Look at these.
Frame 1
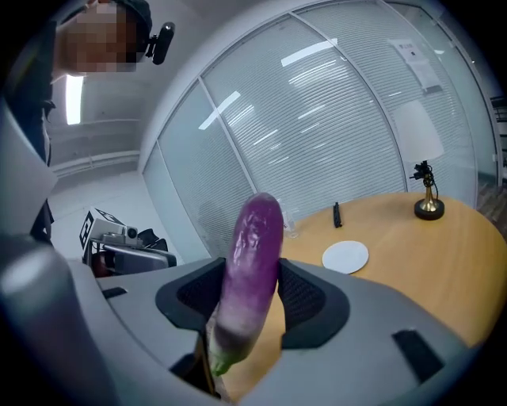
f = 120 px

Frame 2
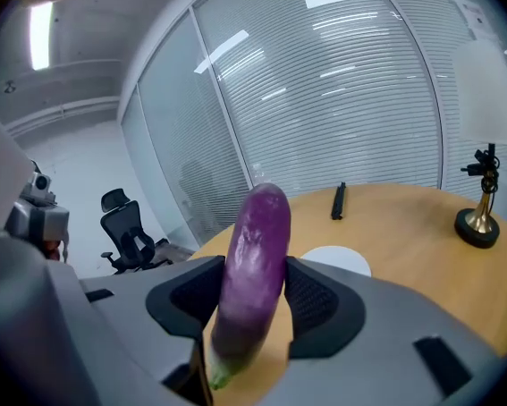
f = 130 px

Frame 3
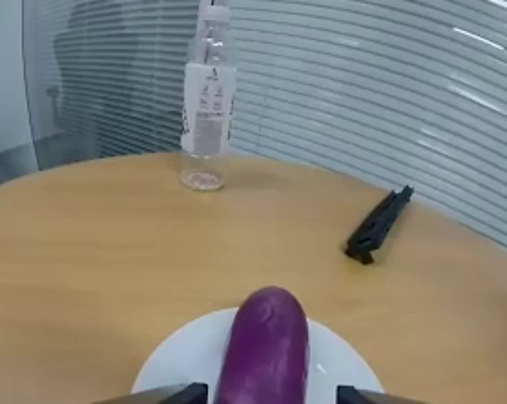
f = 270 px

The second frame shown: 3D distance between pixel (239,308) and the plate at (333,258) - 26.5 centimetres
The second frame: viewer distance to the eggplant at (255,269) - 8.2 centimetres
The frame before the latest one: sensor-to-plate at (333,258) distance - 26.2 centimetres
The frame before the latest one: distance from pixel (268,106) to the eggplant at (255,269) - 74.0 centimetres
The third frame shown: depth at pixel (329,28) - 49.3 centimetres
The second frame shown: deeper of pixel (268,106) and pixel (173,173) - pixel (173,173)
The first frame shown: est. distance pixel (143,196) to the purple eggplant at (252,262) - 292.8 centimetres
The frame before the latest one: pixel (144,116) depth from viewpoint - 114.1 centimetres
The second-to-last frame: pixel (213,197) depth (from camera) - 113.0 centimetres
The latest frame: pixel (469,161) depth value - 43.4 centimetres
